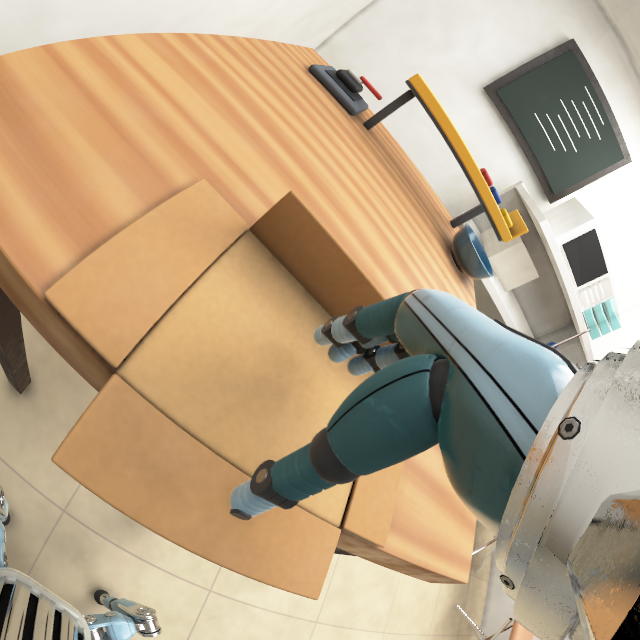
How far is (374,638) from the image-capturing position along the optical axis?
103.7 centimetres

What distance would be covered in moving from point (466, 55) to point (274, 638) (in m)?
3.596

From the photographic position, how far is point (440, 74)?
201.9 centimetres

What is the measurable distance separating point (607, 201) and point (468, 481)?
3.476 metres

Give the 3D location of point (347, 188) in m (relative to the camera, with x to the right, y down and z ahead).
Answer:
(0.034, -0.160, 0.384)

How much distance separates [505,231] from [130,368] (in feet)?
2.139

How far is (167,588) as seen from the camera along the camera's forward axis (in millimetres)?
672

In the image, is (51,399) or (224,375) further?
(51,399)

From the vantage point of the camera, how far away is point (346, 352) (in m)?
0.184

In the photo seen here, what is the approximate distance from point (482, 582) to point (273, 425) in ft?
9.700

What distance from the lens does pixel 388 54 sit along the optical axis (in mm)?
2032

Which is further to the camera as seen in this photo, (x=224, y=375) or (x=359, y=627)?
(x=359, y=627)

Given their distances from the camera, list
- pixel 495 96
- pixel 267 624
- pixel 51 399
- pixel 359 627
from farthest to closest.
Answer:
pixel 495 96, pixel 359 627, pixel 267 624, pixel 51 399

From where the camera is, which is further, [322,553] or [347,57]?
[347,57]

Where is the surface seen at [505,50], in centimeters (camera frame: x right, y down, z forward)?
(143.5, -208.6, 169.1)

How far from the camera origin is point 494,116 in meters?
2.091

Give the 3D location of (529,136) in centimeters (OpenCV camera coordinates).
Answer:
(167.1, -146.4, 200.8)

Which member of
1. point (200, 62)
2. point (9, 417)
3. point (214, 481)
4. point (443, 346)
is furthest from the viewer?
point (9, 417)

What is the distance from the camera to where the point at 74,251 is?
13.3cm

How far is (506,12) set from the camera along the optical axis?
1.467 m

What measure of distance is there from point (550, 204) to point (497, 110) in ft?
3.168

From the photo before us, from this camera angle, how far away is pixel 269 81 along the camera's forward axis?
363 mm

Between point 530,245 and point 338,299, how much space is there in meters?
2.986
